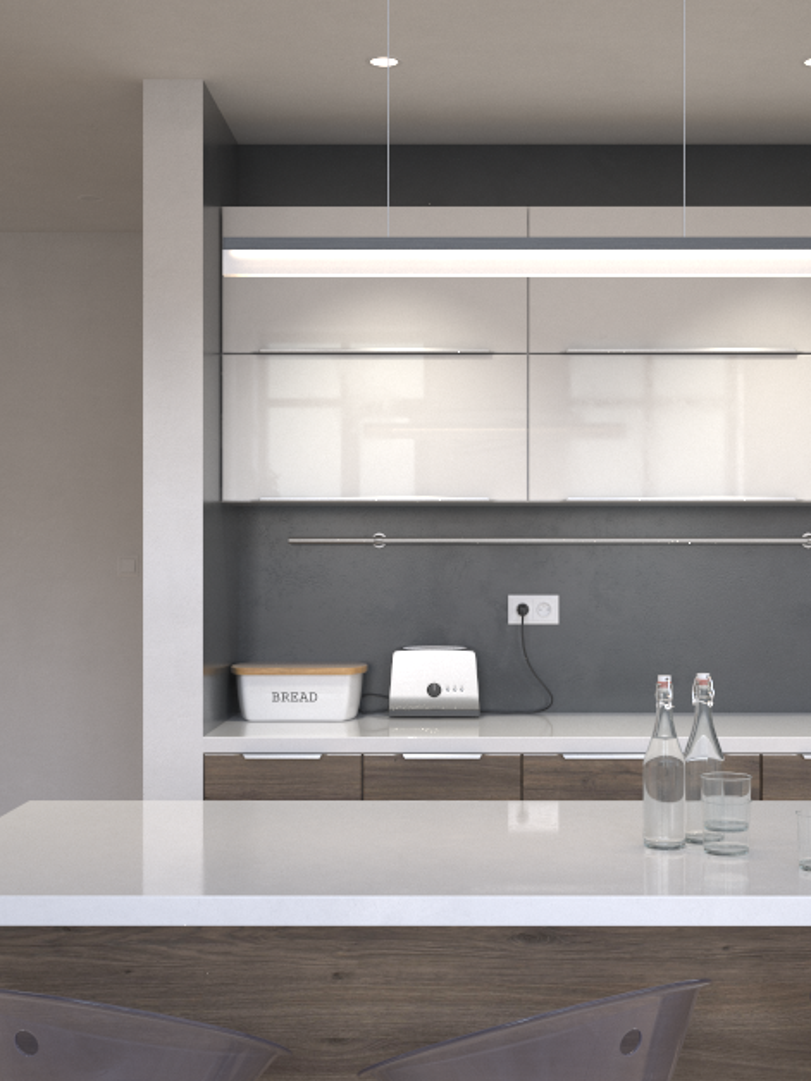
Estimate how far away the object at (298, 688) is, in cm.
429.2
